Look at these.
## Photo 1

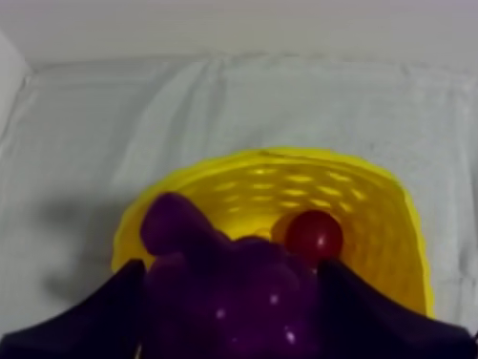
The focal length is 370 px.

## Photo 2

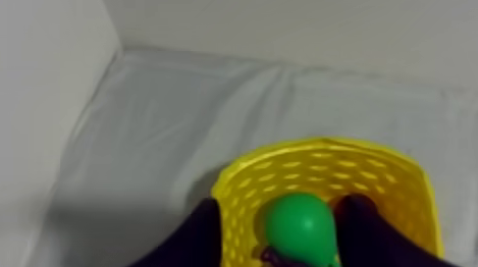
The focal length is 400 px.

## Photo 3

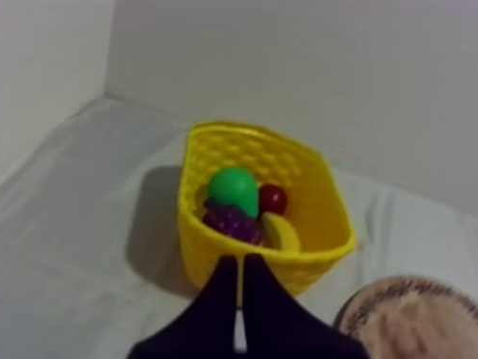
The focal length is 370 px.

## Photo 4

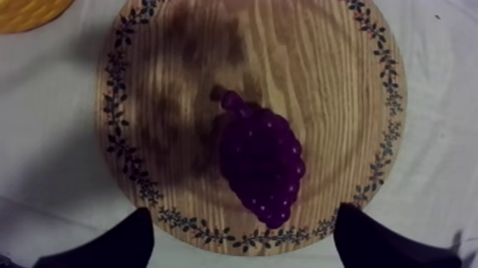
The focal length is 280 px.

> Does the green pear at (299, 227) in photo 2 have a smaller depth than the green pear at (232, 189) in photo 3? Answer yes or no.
Yes
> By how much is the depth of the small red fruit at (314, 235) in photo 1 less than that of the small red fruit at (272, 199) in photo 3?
23.2 centimeters
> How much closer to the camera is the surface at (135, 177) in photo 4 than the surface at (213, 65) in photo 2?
28.6 centimeters
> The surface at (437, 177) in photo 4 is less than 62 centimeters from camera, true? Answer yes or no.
Yes
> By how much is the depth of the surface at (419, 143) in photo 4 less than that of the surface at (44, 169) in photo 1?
10.6 centimeters
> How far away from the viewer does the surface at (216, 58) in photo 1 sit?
41.0 centimeters
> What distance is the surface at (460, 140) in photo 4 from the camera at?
29.0 centimeters
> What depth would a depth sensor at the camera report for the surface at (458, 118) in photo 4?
28.5 centimeters
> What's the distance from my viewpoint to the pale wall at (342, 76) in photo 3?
62.2 centimeters
